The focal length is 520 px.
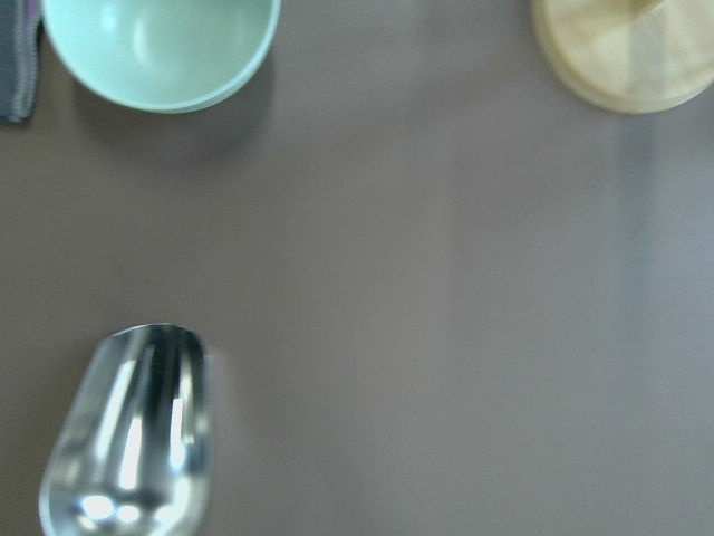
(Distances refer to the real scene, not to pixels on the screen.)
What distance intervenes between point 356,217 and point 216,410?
160 mm

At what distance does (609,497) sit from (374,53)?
0.342m

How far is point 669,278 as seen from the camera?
0.353m

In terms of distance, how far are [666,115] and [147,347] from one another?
38.2 cm

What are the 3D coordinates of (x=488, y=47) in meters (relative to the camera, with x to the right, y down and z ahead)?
(0.087, -0.148, 0.348)

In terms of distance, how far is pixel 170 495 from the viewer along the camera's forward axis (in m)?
0.333

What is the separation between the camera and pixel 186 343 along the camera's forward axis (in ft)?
1.121

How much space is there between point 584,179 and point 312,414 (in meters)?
0.243

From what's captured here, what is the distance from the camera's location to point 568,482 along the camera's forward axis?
0.352 metres

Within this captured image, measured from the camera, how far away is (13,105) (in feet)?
1.102

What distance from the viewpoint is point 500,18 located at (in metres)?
0.348

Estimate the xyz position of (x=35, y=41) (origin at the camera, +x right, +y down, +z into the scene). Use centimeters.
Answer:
(-21.1, -14.7, 33.5)

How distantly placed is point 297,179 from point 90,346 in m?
0.177

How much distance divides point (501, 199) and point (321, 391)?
17.8 cm

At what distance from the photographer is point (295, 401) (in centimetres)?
34.7

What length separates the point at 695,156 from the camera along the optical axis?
352mm

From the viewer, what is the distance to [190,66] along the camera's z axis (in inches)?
13.13

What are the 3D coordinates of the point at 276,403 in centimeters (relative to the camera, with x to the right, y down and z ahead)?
(-5.5, 9.2, 34.7)
